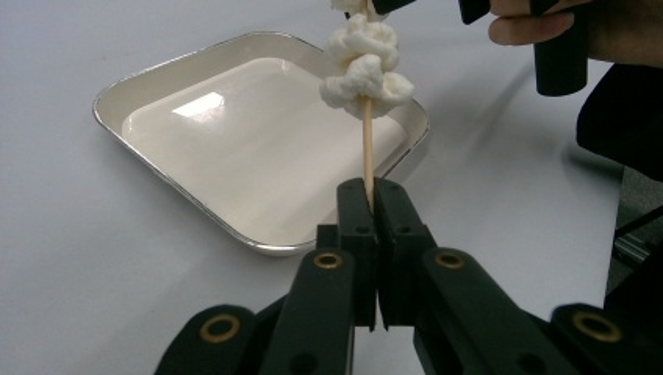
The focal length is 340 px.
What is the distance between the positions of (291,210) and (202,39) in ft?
0.60

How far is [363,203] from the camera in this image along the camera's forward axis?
0.302 feet

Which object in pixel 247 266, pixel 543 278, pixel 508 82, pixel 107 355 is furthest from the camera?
pixel 508 82

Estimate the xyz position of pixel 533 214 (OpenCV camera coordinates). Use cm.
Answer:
(11.9, 1.6, 20.0)

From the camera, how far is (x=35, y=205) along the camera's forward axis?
152mm

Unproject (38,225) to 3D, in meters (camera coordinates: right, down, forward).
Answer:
(-0.127, 0.016, 0.145)

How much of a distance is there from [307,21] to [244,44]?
4.06 inches

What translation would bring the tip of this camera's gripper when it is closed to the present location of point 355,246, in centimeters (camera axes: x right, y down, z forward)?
(-0.4, 0.6, -3.6)

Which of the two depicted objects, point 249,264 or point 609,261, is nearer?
point 249,264

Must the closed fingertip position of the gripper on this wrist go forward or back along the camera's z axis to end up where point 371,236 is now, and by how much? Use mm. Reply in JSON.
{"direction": "back", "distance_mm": 36}

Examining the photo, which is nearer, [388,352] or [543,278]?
[388,352]

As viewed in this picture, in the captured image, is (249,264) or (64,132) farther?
(64,132)

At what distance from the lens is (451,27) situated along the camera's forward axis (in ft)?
1.22

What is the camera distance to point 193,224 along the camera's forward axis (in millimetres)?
158

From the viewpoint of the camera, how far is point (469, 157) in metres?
0.23

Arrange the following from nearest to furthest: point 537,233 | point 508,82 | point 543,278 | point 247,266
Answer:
1. point 247,266
2. point 543,278
3. point 537,233
4. point 508,82

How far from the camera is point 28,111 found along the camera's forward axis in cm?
18.8

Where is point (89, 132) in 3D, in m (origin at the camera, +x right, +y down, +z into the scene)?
(-0.134, -0.031, 0.186)

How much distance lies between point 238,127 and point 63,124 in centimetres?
9.4

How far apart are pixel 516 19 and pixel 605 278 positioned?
146 mm

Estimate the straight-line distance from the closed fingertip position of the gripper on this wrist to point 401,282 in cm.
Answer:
4.1

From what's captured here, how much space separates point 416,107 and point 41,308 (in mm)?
213

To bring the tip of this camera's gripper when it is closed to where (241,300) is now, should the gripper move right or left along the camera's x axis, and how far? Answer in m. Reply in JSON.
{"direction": "left", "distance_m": 0.047}

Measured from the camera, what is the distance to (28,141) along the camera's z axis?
175 millimetres

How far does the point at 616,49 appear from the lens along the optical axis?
0.622 ft

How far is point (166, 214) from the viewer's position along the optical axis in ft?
0.52
